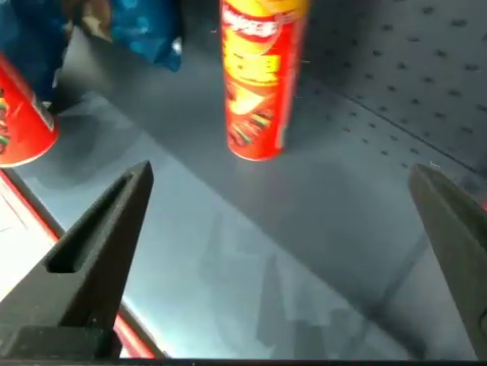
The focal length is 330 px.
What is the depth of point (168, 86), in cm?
45.5
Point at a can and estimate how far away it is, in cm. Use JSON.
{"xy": [264, 23], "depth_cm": 26.0}
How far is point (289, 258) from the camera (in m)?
0.331
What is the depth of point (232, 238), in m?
0.338
